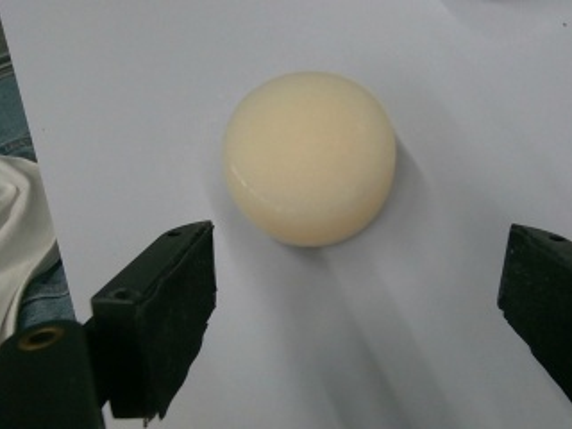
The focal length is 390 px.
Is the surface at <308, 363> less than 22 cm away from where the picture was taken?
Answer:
yes
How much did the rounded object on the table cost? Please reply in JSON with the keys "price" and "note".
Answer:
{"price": null, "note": "The price can't be told from the photo."}
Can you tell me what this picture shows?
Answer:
A smooth, round, cream-coloured object that looks like a bar of soap sits on a white surface between two black gripper fingers, with some denim and white cloth at the left edge.
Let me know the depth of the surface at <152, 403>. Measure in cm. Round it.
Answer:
around 7 cm
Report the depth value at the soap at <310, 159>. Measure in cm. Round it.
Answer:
around 13 cm
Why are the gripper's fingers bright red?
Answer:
They aren't red; the gripper's fingers are black.
